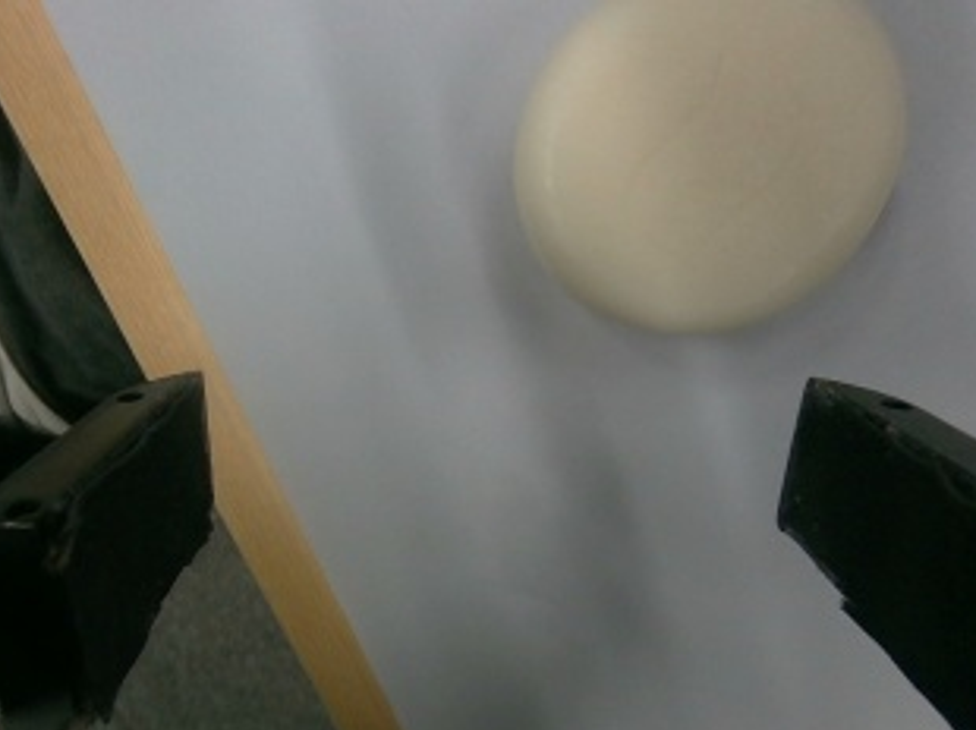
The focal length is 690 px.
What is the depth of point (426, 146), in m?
0.155
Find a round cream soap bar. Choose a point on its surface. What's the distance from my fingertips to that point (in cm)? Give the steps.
Where the fingertips would meet: pixel (481, 416), depth ≈ 11.2 cm
Round cream soap bar: pixel (709, 155), depth ≈ 11.4 cm
Ahead = object depth - fingertip depth = 11.4 - 11.2 = 0.2 cm
Right of the fingertips ≈ 3.8 cm
Down from the fingertips ≈ -4.4 cm
Total distance = √(ahead² + right² + down²) = √(0.2² + 3.8² + (-4.4)²) = 5.8 cm
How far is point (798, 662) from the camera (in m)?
0.184
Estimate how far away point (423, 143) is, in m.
0.154
